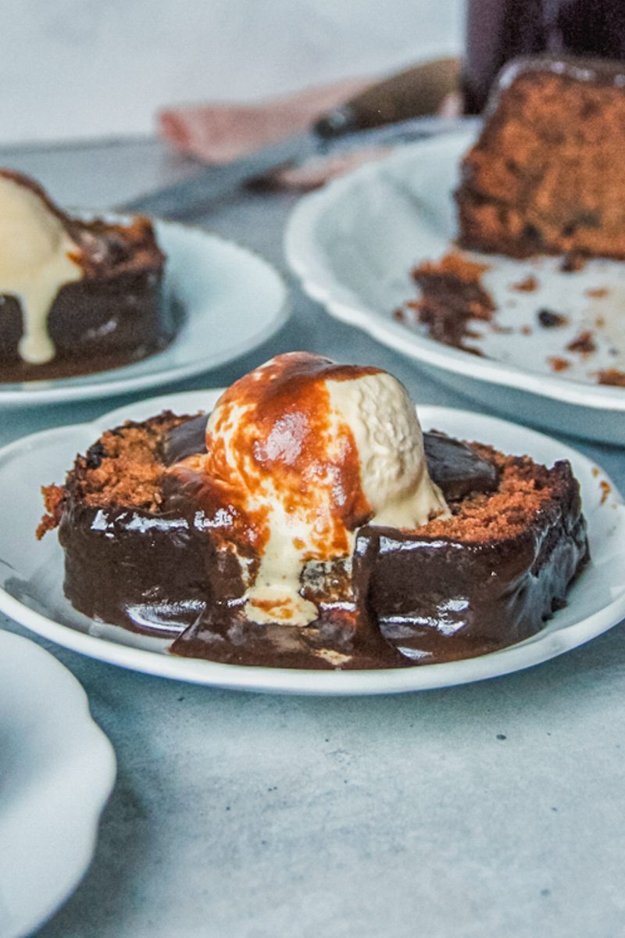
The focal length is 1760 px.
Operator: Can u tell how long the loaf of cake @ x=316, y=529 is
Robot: 11.1 cm
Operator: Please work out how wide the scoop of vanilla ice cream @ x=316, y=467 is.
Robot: 5.0 cm
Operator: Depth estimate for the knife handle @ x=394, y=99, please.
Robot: 74.5 cm
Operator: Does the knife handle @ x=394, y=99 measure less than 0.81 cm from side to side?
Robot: No
